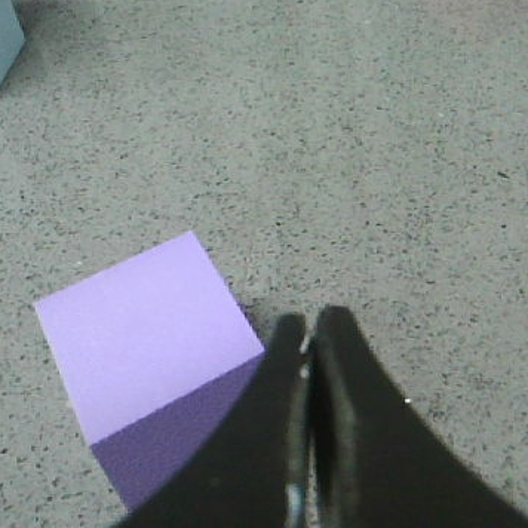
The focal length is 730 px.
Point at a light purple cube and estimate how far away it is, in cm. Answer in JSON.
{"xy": [154, 343], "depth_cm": 24.5}
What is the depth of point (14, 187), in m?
0.374
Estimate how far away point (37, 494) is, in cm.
27.1
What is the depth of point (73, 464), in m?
0.278
